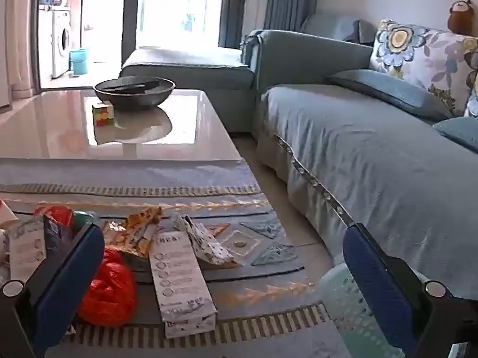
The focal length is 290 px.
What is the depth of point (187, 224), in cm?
36.0
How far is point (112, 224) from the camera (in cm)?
39.9
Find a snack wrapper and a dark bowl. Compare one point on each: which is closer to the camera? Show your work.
Snack wrapper: pixel (207, 249), depth: about 34.1 cm
Dark bowl: pixel (122, 103), depth: about 80.2 cm
Compare the depths: 34.1 < 80.2
Closer: snack wrapper
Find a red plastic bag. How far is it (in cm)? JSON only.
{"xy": [109, 303], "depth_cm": 24.6}
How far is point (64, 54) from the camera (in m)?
3.209
